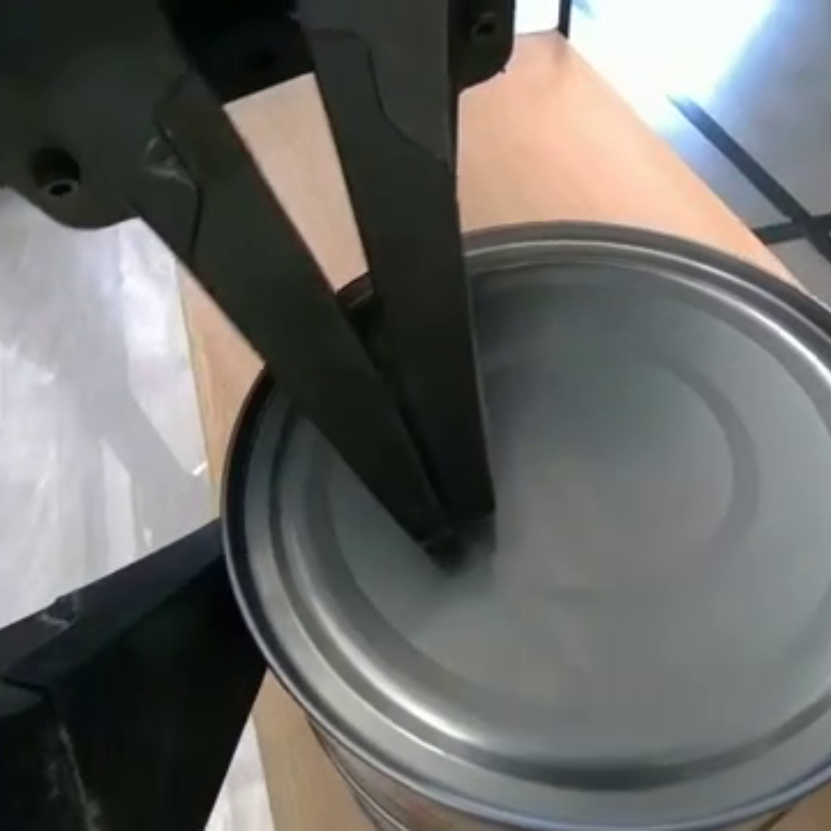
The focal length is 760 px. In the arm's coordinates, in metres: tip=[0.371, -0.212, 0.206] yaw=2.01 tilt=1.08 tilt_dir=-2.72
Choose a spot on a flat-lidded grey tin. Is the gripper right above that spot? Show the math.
Flat-lidded grey tin: at (668, 654)
Going straight down, the gripper lands at: (596, 545)
Offset right in the image ≈ 0.005 m
Offset up in the image ≈ -0.024 m
Image right, in the arm's axes = (cos(yaw), sin(yaw)) = (cos(2.01), sin(2.01)) = (-0.425, 0.905)
Image up, in the arm's axes = (-sin(yaw), cos(yaw)) = (-0.905, -0.425)
Move = offset right · image right + offset up · image up = 0.005 · (-0.425, 0.905) + (-0.024) · (-0.905, -0.425) = (0.020, 0.015) m
Target = tip + move = (0.371, -0.212) + (0.020, 0.015) = (0.391, -0.197) m
Length of the move = √(0.020² + 0.015²) = 0.025 m
Lined up (within 0.02 m)? 0.025 ≥ 0.02, so no
